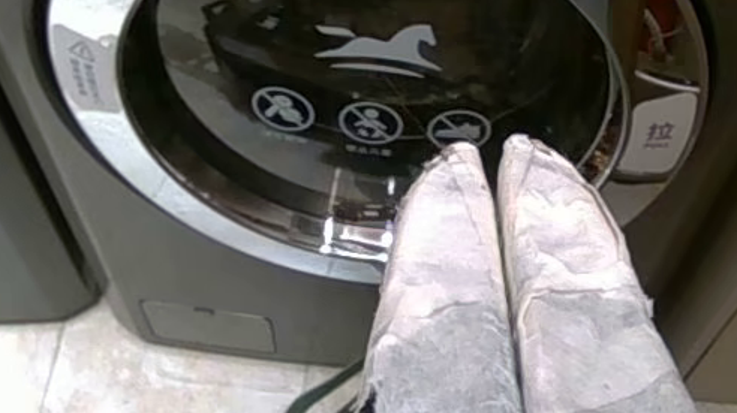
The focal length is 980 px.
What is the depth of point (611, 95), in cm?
75.3
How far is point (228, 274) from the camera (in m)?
1.070
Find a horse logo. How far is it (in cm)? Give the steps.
Pixel: (366, 54)
Edge pixels: (321, 50), (421, 50)
Size in pixels = 421 - 321 = 100 px
True size ~ 7.7 cm
Depth = focal length * true size / size in pixels = 980 * 7.7 / 100 = 75.5 cm
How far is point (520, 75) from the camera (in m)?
0.761
